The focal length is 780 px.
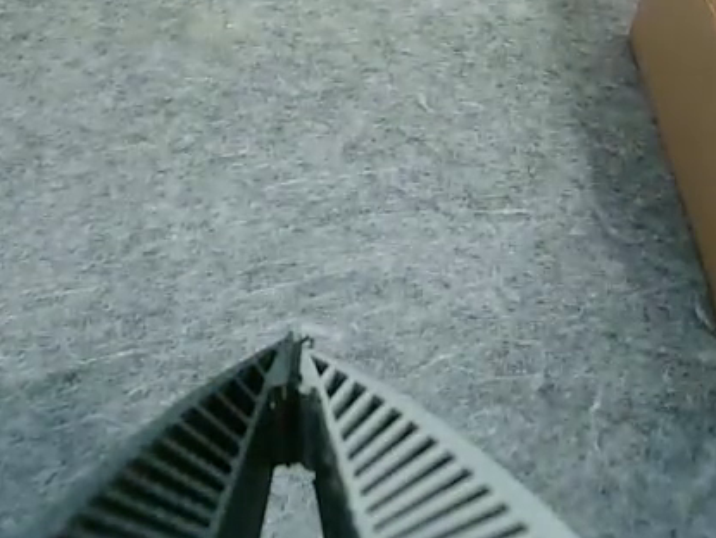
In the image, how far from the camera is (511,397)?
0.689 ft

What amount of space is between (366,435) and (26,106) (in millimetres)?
217

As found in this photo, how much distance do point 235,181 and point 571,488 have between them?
137mm

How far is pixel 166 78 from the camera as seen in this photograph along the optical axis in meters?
0.284

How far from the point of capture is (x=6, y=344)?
0.210 meters

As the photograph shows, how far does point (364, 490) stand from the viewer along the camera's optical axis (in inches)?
3.75

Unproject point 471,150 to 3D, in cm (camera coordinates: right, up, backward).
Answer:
(4.0, 4.1, -27.0)

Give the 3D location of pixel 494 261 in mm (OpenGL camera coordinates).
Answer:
(42, 2, -239)

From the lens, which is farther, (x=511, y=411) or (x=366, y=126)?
(x=366, y=126)

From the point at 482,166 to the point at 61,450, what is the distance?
0.158 metres

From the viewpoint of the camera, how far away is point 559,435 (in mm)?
204

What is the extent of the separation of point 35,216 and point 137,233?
1.28 inches

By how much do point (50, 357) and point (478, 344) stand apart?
117 millimetres

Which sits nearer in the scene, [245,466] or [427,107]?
[245,466]

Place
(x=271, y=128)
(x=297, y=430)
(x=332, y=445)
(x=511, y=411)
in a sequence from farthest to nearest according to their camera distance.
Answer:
(x=271, y=128), (x=511, y=411), (x=297, y=430), (x=332, y=445)

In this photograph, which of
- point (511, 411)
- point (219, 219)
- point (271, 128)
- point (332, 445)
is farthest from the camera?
point (271, 128)

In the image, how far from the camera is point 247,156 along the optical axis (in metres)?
0.261

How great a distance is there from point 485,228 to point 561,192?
0.032 metres

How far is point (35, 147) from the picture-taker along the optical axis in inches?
10.13

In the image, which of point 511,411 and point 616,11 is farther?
point 616,11

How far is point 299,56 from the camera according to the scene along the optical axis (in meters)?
0.297

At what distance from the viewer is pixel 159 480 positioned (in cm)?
9.7

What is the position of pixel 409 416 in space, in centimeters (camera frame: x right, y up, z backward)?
(0.7, -2.0, -10.8)
